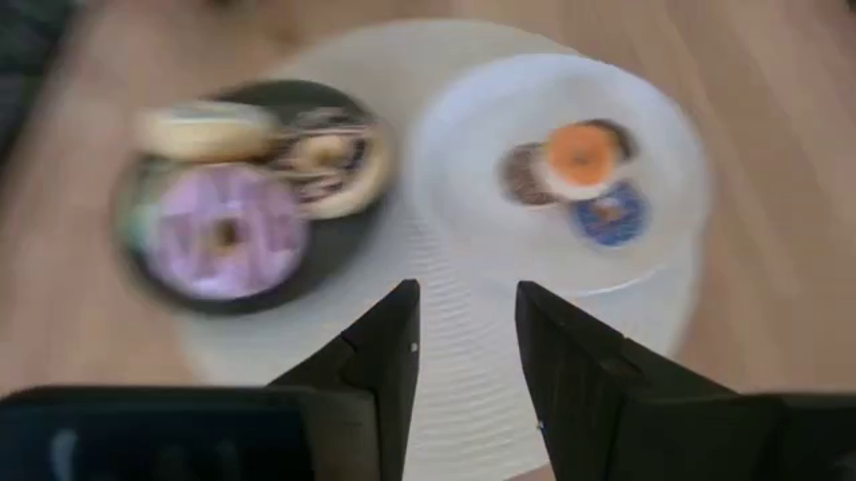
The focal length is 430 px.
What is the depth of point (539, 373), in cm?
9.1
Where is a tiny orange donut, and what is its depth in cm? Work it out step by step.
Location: (581, 142)
Edges: (547, 154), (618, 154)
Apparent size = 618 - 547 = 71 px
True size ≈ 4.1 cm
Distance from the camera = focal length · true size / apparent size = 430 · 4.1 / 71 = 24.8 cm
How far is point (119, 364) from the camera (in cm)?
26.4
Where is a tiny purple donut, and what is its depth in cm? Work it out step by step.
Location: (228, 239)
Edges: (157, 213), (301, 253)
Apparent size = √((301 - 157)² + (253 - 213)²) = 149 px
True size ≈ 8.9 cm
Distance from the camera = focal length · true size / apparent size = 430 · 8.9 / 149 = 25.7 cm
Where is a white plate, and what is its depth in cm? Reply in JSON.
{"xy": [527, 94], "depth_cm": 32.9}
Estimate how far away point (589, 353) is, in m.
0.071
